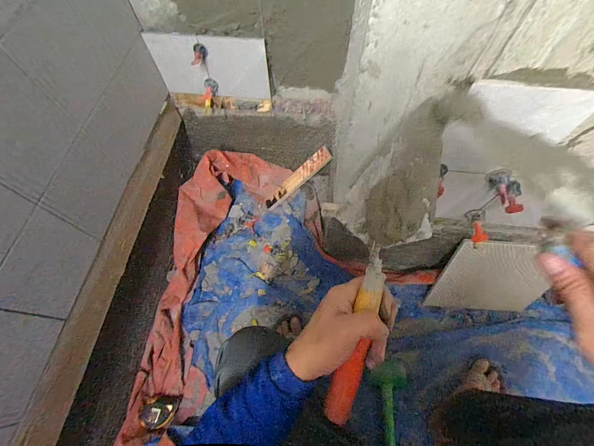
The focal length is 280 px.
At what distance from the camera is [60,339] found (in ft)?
1.533

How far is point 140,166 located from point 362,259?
2.127 feet

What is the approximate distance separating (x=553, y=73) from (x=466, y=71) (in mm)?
89

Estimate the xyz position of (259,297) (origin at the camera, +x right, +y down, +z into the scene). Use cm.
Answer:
(-11.9, 23.4, 86.8)

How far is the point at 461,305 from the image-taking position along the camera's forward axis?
84.8cm

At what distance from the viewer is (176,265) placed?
820 millimetres

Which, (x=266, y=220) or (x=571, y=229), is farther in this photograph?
(x=266, y=220)

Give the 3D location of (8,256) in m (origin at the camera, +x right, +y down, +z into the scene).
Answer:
(-0.348, 0.040, 0.332)

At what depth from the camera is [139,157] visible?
643mm

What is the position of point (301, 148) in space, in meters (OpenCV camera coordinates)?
(0.016, -0.250, 0.919)

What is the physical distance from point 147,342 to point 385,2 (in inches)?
34.44

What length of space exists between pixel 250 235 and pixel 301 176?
26.9 centimetres

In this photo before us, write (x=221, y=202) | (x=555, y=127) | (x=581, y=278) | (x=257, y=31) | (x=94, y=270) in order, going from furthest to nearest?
1. (x=221, y=202)
2. (x=257, y=31)
3. (x=94, y=270)
4. (x=555, y=127)
5. (x=581, y=278)

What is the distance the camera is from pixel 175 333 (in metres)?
0.800

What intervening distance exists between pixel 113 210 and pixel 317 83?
0.555 meters

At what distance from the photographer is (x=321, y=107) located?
2.470 ft

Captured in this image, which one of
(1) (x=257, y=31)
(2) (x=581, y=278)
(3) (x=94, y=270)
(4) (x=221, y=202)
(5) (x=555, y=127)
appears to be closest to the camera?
(2) (x=581, y=278)

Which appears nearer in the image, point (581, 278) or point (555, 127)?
point (581, 278)

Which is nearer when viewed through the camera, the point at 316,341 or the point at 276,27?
the point at 316,341

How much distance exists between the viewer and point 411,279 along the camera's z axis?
0.808 metres

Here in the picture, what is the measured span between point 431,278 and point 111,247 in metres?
0.811

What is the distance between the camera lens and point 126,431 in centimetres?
67.3

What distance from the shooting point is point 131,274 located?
66.3 centimetres
